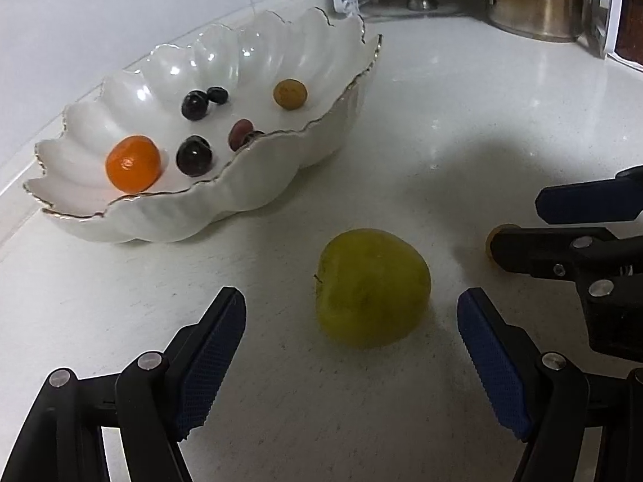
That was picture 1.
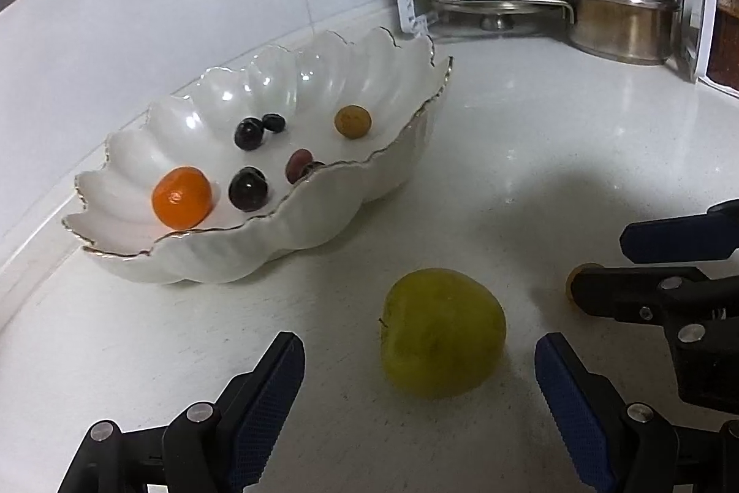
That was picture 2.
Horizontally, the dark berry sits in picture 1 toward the left.
